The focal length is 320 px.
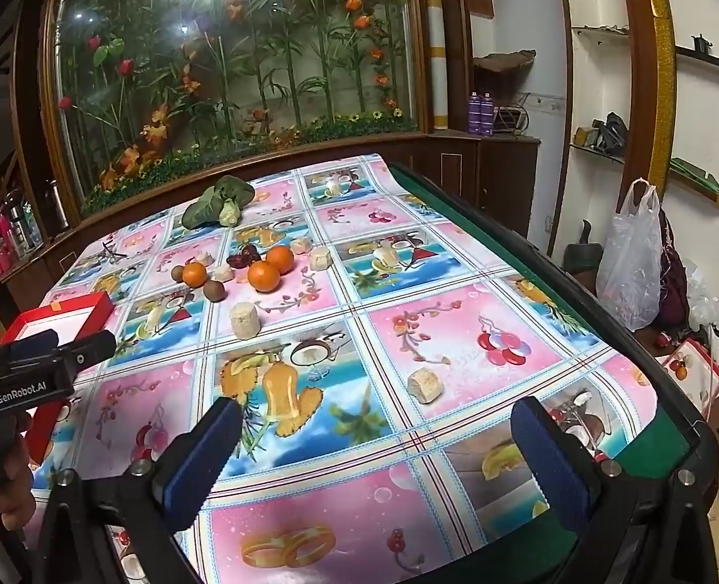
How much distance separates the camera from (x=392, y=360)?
0.23 m

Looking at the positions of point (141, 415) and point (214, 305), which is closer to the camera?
point (141, 415)

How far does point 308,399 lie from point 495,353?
5.48 inches

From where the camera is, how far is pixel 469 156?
1281 millimetres

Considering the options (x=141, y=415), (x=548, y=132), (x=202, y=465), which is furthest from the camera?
(x=548, y=132)

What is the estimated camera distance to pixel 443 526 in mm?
122

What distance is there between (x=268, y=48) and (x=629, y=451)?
154.4 centimetres

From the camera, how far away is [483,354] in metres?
0.22

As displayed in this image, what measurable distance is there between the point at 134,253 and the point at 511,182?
60.65 inches

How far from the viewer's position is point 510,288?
284 millimetres

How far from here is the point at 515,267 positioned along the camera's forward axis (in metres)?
0.32

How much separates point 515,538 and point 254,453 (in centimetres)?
15.8

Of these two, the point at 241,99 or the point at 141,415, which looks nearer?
the point at 141,415

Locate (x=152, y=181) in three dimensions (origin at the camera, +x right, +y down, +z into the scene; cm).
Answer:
(-91.3, -49.5, 112.2)

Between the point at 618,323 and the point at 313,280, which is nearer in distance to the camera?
the point at 618,323

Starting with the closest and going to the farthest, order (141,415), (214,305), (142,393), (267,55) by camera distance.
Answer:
(141,415) < (142,393) < (214,305) < (267,55)

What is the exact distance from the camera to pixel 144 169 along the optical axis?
1.09 m

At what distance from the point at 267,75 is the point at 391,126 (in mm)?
601

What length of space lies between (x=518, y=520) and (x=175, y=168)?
4.950ft

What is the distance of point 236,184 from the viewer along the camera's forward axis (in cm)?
50.5

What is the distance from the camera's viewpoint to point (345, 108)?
4.133 feet

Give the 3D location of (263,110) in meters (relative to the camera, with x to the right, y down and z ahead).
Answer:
(-0.420, -0.784, 1.165)

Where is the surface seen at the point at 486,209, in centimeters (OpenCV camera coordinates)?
(60.3, -40.2, 141.0)
